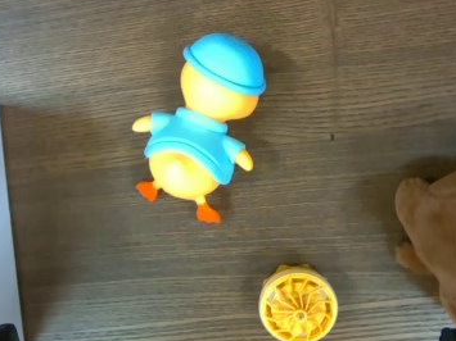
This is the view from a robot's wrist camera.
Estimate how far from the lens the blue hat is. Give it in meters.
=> Depth: 0.24 meters.
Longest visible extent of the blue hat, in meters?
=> My estimate is 0.05 meters.
